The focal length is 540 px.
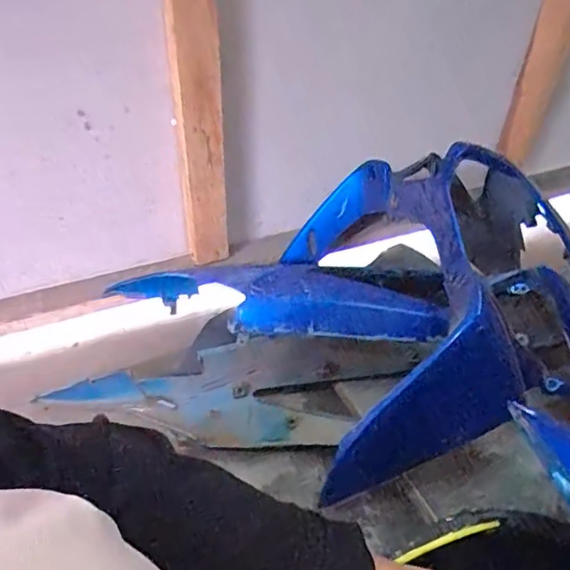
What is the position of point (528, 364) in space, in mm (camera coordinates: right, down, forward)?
(276, 90, 614)

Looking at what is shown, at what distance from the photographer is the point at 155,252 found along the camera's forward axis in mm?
933

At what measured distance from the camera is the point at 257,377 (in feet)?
2.691

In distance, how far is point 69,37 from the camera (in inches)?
19.17

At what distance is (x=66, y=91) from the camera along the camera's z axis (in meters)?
0.641

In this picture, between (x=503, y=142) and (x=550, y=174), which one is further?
(x=550, y=174)

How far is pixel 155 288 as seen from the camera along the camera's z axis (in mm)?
836

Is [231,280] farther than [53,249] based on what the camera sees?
No

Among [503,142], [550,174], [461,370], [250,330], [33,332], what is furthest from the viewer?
[550,174]

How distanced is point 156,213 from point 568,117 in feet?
2.967

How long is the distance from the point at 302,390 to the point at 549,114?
800mm

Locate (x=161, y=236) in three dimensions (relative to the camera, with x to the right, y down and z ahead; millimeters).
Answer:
(-209, -82, 917)

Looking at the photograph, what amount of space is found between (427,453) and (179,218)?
528 mm

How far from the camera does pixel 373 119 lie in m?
1.386

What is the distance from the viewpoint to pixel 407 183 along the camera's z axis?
0.799 meters

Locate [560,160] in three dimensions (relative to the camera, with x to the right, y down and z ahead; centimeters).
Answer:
(63.9, -28.8, 125.7)

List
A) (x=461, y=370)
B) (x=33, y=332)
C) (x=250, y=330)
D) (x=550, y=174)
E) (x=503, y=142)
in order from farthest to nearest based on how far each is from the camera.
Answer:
(x=550, y=174)
(x=503, y=142)
(x=33, y=332)
(x=250, y=330)
(x=461, y=370)

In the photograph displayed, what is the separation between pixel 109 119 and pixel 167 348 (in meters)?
0.412

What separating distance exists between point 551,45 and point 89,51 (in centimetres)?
85.7

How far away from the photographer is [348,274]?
0.780 metres

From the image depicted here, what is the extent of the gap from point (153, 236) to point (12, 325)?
0.257 meters

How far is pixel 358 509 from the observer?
71.4cm
